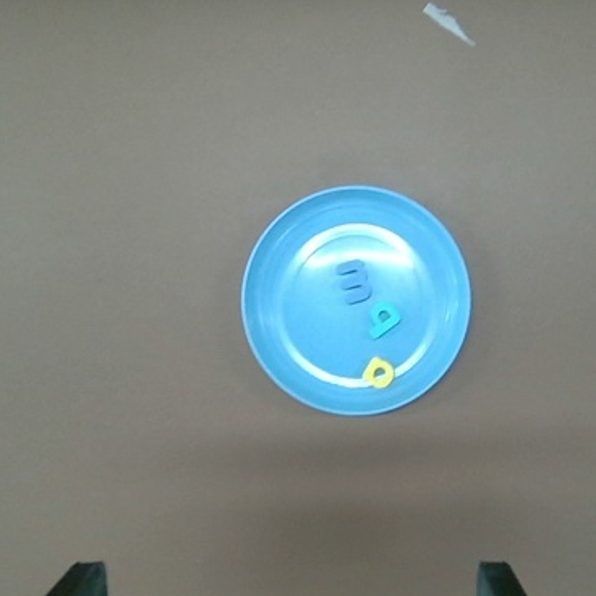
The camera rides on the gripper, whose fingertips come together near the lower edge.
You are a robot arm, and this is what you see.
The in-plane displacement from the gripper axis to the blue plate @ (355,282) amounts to 0.029 m right and 0.077 m up.
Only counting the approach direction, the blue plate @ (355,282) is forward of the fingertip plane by 0.400 m.
